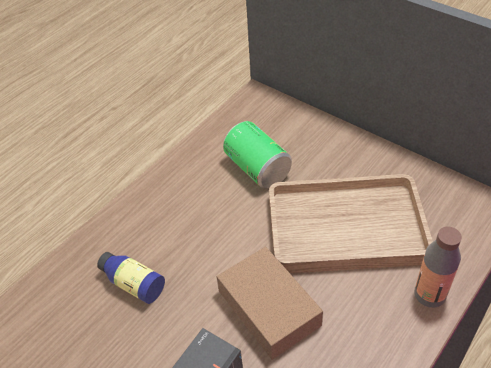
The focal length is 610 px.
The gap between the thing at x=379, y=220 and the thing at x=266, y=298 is 0.2 inches.
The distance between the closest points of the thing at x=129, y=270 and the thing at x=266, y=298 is 3.2 inches.
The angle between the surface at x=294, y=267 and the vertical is 0 degrees.
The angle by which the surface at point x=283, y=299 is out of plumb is 90 degrees.
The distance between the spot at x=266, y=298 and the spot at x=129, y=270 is 8.3 inches.
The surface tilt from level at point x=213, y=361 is 0 degrees.
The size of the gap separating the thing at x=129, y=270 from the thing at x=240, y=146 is 9.0 inches.
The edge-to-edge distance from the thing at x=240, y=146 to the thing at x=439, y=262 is 11.3 inches.
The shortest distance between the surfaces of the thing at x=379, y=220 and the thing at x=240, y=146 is 0.4 inches.
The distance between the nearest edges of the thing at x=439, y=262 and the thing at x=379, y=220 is 1.1 inches.
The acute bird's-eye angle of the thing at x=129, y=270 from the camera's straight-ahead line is 54 degrees.
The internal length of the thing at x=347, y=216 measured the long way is 9.0 inches.
